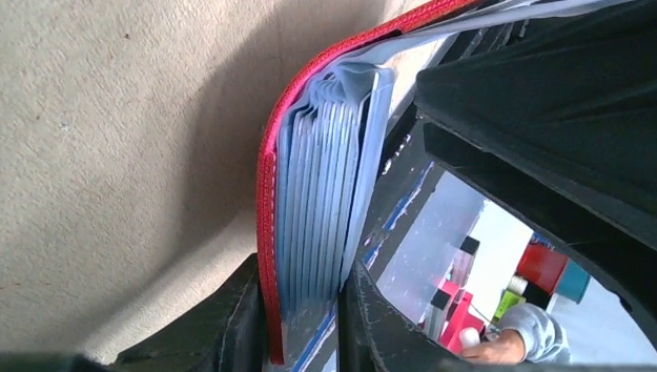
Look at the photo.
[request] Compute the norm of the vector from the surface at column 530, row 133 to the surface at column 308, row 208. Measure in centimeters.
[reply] 6.3 centimeters
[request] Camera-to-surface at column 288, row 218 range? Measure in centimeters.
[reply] 12.8 centimeters
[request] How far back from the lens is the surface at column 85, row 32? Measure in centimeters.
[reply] 8.6 centimeters
